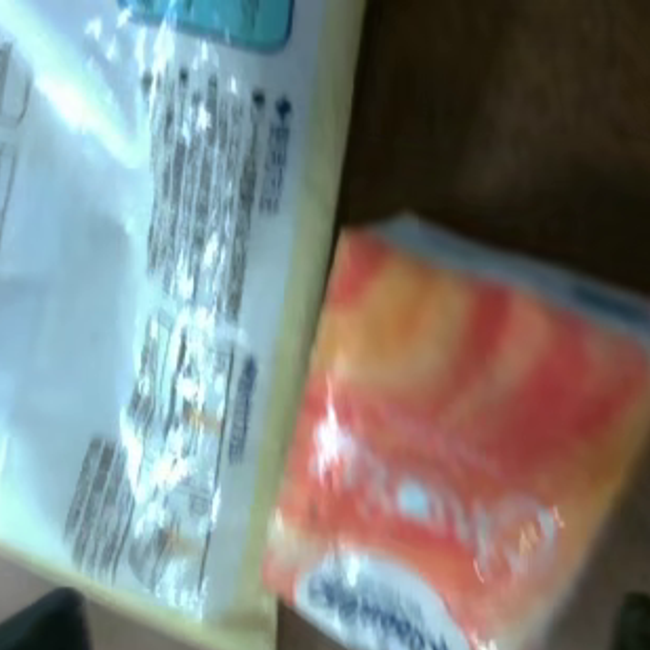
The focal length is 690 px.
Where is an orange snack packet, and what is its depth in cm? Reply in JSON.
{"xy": [499, 367], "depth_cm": 9.6}
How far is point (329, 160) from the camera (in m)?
0.115
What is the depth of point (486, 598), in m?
0.108
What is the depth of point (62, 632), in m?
0.087
